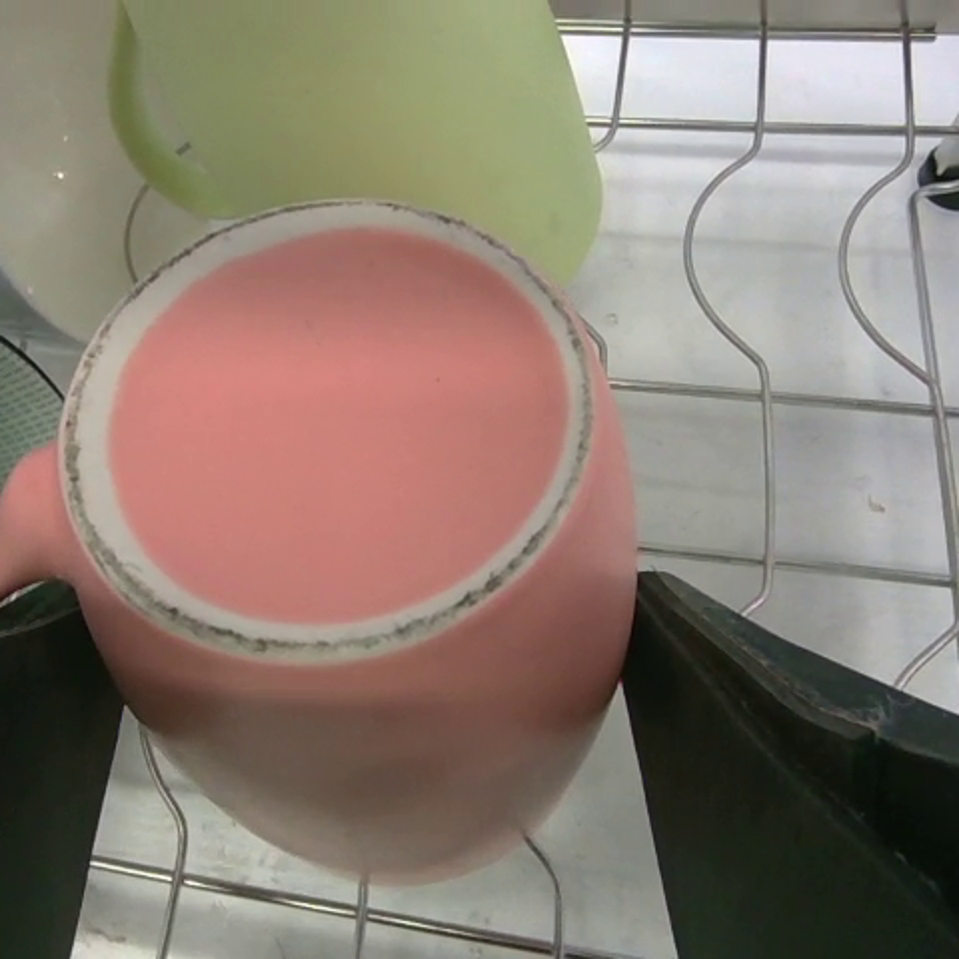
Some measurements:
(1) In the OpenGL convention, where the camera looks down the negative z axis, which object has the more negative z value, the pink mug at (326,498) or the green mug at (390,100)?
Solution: the green mug
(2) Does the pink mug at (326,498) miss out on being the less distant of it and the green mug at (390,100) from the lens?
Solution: no
